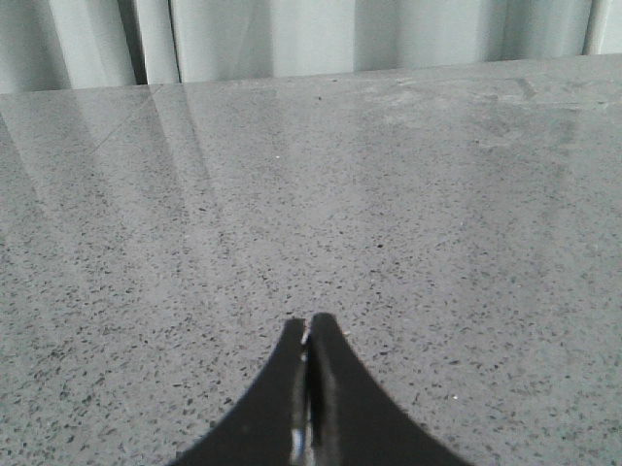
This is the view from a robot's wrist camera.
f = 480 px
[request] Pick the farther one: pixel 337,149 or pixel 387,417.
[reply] pixel 337,149
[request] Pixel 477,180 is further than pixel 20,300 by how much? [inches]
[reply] 3.4 inches
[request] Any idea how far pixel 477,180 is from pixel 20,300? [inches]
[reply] 11.4 inches
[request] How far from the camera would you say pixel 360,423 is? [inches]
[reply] 2.8 inches
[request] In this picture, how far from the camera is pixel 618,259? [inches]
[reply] 9.7 inches
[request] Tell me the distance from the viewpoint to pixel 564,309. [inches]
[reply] 8.6 inches
